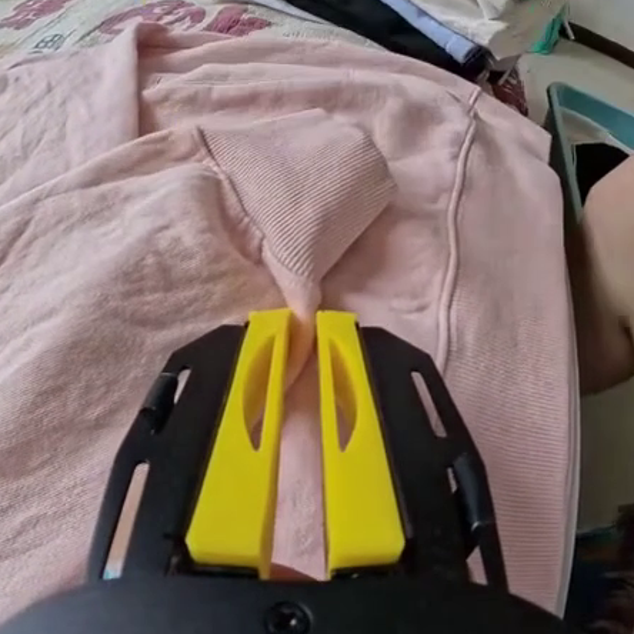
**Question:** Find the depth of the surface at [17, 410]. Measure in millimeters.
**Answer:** 168 mm

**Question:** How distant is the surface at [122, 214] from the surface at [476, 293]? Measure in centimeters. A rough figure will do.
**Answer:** 25 cm

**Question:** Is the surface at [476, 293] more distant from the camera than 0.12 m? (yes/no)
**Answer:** Yes

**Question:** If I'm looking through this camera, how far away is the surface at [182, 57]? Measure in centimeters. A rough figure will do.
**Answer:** 40 cm

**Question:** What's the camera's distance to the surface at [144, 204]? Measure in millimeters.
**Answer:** 258 mm

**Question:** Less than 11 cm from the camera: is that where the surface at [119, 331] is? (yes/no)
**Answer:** No

